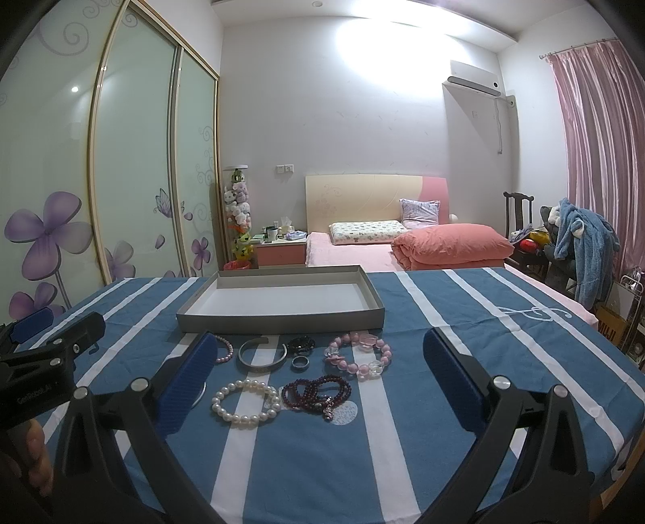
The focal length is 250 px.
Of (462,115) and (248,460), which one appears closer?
(248,460)

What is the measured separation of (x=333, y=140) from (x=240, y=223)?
46.75 inches

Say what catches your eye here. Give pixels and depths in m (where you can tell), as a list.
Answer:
- white pearl bracelet (246, 402)
- shallow grey tray (278, 321): 0.338 m
- silver cuff (262, 355): 0.303 m
- black bracelet (301, 344)
- table (503, 343): 0.274 m
- pink crystal bracelet (358, 355)

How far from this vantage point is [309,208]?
2299 mm

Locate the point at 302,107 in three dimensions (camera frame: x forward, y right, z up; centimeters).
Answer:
(207.9, -18.4, 151.5)

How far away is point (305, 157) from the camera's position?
2.228 metres

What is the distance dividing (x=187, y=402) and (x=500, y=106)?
3620 mm

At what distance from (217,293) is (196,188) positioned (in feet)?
5.529

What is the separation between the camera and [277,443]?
175mm

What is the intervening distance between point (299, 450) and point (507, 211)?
273.1 centimetres

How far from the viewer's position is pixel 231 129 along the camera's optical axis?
6.915 feet

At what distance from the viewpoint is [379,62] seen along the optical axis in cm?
192.3

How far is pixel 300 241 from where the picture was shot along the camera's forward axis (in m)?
2.118

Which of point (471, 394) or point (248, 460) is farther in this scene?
point (248, 460)

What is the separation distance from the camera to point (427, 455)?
0.149m

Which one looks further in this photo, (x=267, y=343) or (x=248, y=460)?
(x=267, y=343)

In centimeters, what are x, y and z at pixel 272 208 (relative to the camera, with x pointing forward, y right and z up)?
(235.2, -47.5, 53.5)

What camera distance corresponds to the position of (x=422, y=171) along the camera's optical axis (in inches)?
89.76
